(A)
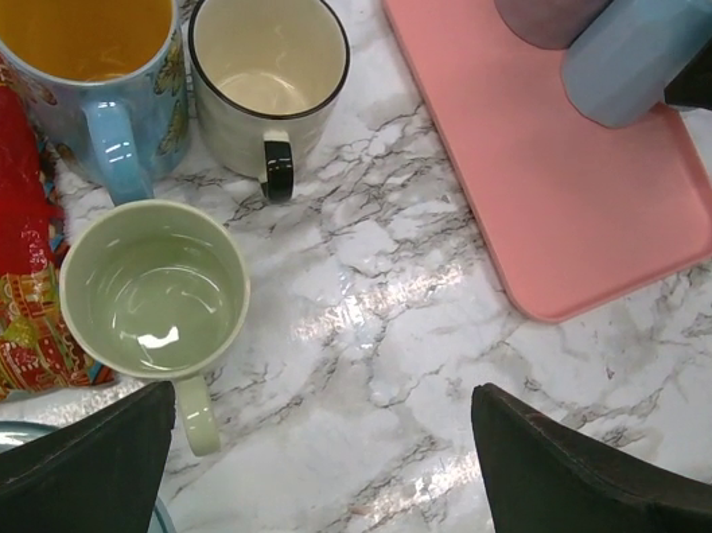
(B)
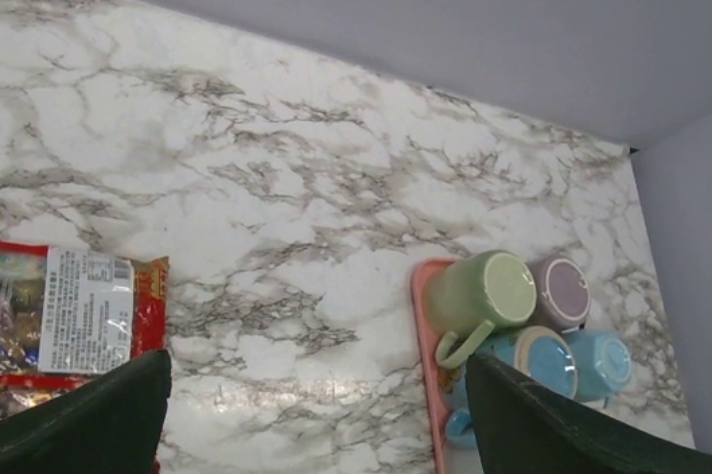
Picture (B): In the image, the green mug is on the right.
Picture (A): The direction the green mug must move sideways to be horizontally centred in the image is right.
